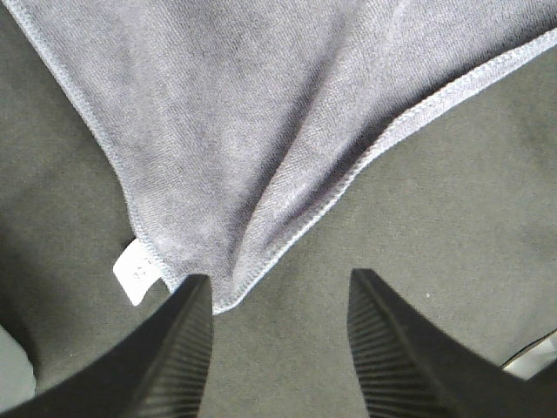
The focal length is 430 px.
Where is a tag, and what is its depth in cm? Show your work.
Pixel: (135, 273)
Edges: (121, 255), (148, 287)
Span in the image = sqrt((148 - 121)^2 + (287 - 255)^2) = 42 px
Real span: about 2.2 cm
Depth = focal length * real span / span in the image = 430 * 2.2 / 42 = 22.5 cm
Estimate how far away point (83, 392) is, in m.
0.066
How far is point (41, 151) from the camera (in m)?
0.205
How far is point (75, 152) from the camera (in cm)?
20.7
